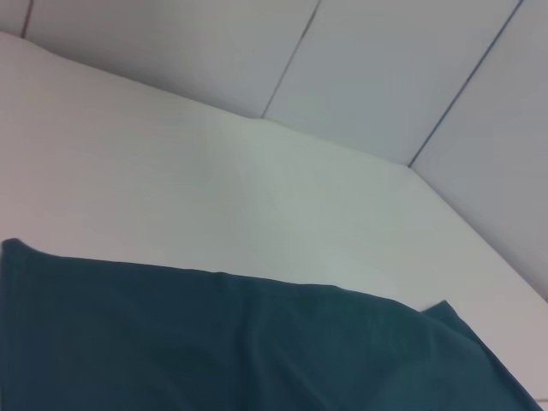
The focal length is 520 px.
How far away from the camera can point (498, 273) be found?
86.4cm

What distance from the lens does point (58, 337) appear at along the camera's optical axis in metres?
0.34

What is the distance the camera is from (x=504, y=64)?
1.00 meters

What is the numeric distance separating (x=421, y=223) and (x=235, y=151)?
0.35 meters

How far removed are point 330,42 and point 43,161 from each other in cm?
55.5

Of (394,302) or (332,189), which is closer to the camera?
(394,302)

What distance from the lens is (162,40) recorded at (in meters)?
0.78

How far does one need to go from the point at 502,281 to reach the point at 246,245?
49.6cm

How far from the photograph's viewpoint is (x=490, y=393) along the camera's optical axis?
1.755 ft

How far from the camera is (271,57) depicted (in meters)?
0.87

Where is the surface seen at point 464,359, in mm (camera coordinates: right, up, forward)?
(209, -160, 562)

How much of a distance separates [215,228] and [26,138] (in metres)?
0.21

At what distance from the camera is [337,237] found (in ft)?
2.24

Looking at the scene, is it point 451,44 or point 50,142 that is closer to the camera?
point 50,142

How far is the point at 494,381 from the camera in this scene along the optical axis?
0.56 m

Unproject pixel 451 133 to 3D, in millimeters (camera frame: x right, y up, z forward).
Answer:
(376, 157, 1080)

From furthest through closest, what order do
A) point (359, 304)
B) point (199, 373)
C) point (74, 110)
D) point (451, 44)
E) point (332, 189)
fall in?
1. point (451, 44)
2. point (332, 189)
3. point (74, 110)
4. point (359, 304)
5. point (199, 373)

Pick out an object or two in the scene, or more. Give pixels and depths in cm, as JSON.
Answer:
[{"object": "shirt", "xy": [215, 343], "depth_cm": 40.5}]
